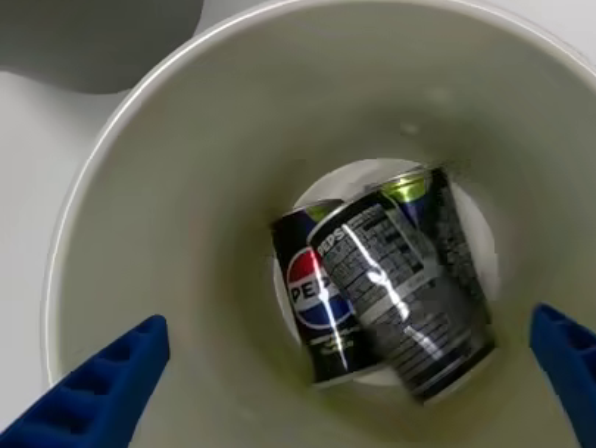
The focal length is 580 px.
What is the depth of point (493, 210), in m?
0.353
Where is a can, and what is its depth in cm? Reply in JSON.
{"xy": [330, 330], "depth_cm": 32.5}
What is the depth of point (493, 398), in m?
0.287
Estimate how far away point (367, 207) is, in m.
0.309
